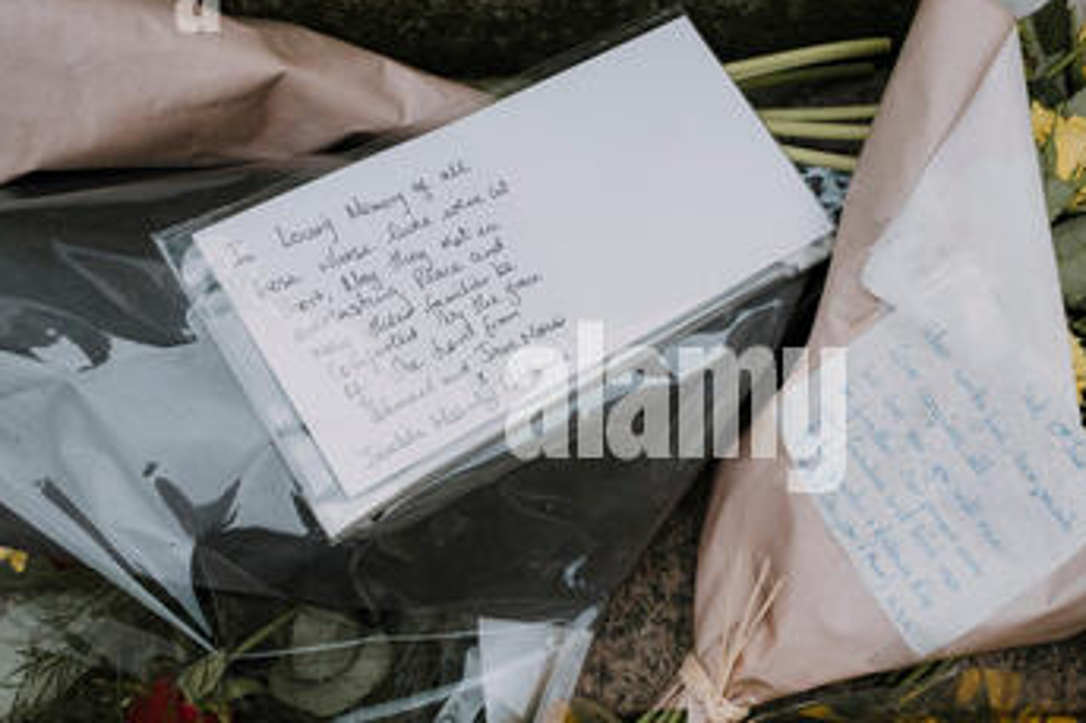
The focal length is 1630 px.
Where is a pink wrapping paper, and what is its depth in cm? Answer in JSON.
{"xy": [793, 522], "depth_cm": 63.1}
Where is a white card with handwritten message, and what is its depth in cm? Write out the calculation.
Position in the image: (506, 247)
Opposite edges: (266, 361), (765, 134)
Apparent size = √((765 - 266)² + (361 - 134)²) = 548 px
Actual size ≈ 20.8 cm
Depth = focal length × actual size / apparent size = 1630 × 20.8 / 548 = 61.9 cm
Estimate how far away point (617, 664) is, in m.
0.701
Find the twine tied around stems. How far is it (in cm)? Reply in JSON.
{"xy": [718, 677], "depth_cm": 64.5}
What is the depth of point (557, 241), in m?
0.620
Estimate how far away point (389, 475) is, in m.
0.588
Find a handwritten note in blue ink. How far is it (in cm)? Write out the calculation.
Position in the image: (961, 478)
Opposite edges: (910, 317), (996, 610)
Apparent size = √((996 - 910)² + (610 - 317)²) = 305 px
Actual size ≈ 11.8 cm
Depth = focal length × actual size / apparent size = 1630 × 11.8 / 305 = 63.1 cm
